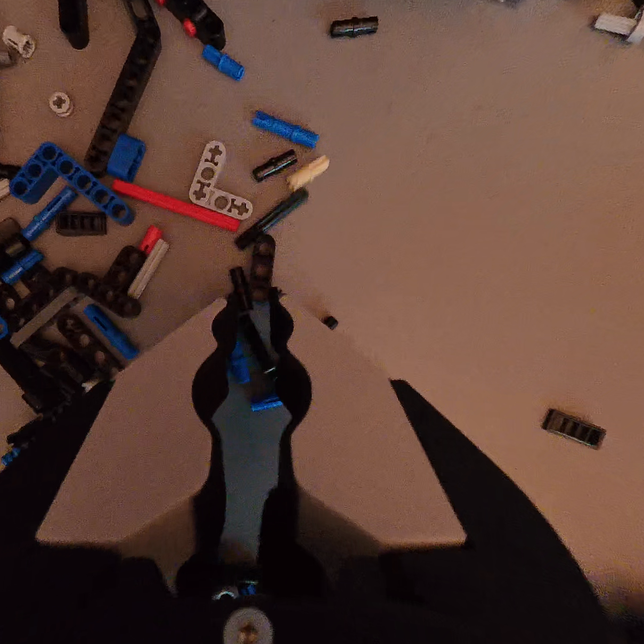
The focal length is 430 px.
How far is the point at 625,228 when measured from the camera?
0.174 metres

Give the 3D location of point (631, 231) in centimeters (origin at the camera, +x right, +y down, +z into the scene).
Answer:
(10.5, -3.1, 17.4)

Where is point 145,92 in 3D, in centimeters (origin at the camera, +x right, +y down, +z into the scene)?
(-6.7, -8.4, 15.2)

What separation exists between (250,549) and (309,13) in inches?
7.72

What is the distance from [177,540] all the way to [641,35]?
0.699 ft

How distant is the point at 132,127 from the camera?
0.151m

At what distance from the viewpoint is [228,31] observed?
0.517 ft

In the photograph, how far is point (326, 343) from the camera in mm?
108

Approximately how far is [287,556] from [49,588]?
0.113m

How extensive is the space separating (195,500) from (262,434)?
8.8 cm

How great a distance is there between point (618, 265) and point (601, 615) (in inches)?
5.59

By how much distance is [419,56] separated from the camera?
167mm

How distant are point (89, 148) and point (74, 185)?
0.044ft

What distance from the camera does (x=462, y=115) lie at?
0.168 meters

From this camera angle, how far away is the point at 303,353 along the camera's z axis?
0.337ft

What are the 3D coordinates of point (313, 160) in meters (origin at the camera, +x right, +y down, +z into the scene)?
(-0.006, -0.058, 0.160)

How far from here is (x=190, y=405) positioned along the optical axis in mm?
83

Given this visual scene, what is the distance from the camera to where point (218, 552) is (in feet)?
0.480
